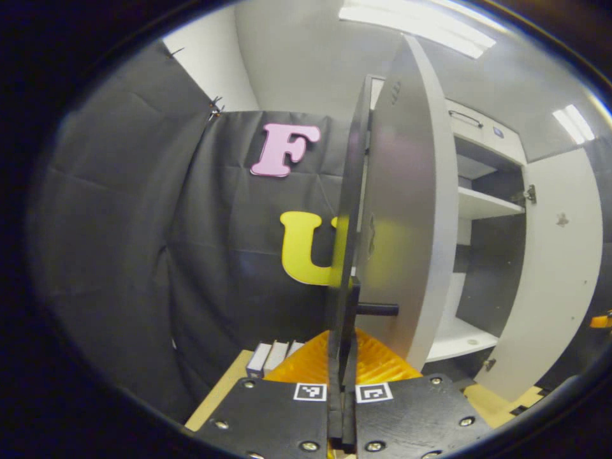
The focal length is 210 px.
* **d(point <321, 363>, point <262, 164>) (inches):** 38
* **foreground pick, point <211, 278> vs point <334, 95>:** point <211, 278>
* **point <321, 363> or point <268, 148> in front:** point <321, 363>
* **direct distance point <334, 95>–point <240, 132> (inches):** 59
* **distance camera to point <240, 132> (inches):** 37
